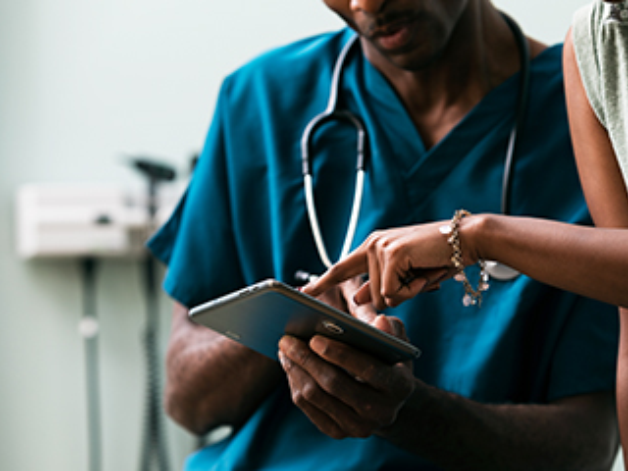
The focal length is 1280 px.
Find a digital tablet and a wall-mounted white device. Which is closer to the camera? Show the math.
Digital tablet: pixel (295, 320), depth ≈ 108.0 cm
Wall-mounted white device: pixel (85, 220), depth ≈ 191.4 cm
Depths: 108.0 < 191.4
Answer: digital tablet
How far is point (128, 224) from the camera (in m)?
1.933
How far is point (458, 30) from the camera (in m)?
1.387
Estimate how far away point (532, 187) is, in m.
1.360
